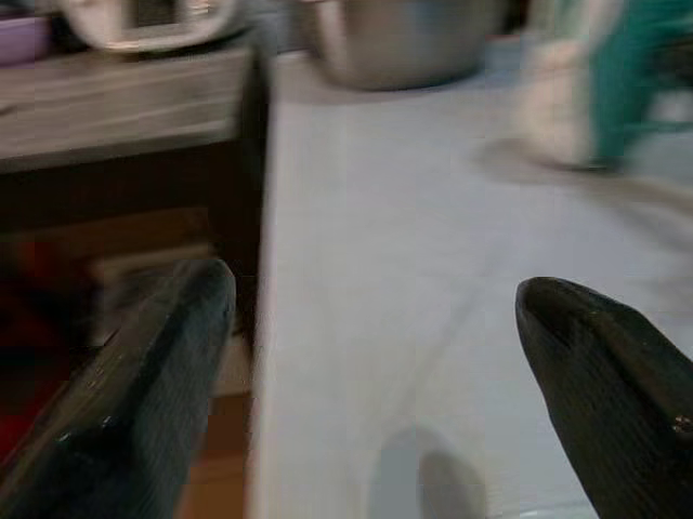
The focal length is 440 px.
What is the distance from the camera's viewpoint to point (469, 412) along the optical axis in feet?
0.491

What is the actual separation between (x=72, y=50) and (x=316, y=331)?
975 mm

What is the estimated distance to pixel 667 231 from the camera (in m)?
0.223

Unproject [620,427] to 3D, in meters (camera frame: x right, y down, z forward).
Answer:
(0.041, 0.026, 0.067)

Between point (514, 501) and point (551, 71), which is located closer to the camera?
point (514, 501)

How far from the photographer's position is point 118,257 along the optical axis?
1019 millimetres

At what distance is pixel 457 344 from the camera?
6.88 inches

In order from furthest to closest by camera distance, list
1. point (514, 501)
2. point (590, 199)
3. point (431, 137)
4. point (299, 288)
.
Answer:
1. point (431, 137)
2. point (590, 199)
3. point (299, 288)
4. point (514, 501)

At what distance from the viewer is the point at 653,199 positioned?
247 millimetres

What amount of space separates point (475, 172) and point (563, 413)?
23.5cm

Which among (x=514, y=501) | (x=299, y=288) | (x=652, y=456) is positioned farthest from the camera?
(x=299, y=288)

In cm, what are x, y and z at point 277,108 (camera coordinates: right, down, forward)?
(-7.7, -15.6, 45.8)

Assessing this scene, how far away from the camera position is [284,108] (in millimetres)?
456

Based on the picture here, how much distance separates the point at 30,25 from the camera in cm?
81.9

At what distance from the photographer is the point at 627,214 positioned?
238 millimetres

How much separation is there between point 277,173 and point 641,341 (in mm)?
286

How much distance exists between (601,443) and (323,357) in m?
0.116

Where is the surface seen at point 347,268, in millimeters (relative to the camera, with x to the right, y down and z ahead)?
(-2, 6, 222)

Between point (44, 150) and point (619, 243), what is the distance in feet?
1.543

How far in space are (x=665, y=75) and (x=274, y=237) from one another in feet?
0.740

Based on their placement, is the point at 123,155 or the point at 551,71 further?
the point at 123,155

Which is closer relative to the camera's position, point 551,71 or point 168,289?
point 168,289

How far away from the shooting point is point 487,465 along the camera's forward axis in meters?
0.135
